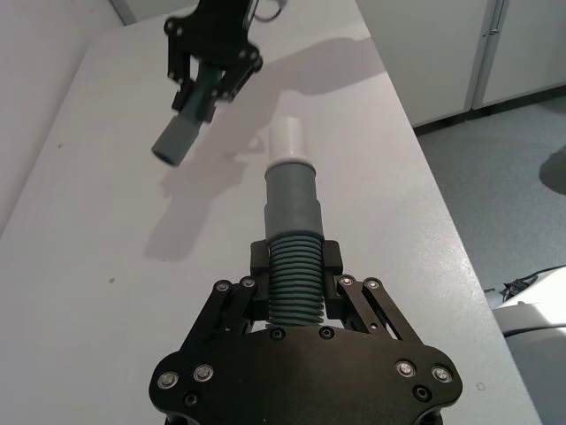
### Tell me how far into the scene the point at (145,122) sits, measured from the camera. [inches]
Approximately 20.3 in.

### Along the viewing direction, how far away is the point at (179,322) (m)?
Approximately 0.302 m.

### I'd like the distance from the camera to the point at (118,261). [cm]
Approximately 35.4 cm.

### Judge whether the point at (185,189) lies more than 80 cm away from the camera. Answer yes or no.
No.

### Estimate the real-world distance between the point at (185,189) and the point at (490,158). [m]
Approximately 1.168 m.

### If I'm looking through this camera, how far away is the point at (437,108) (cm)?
Approximately 122.7 cm.

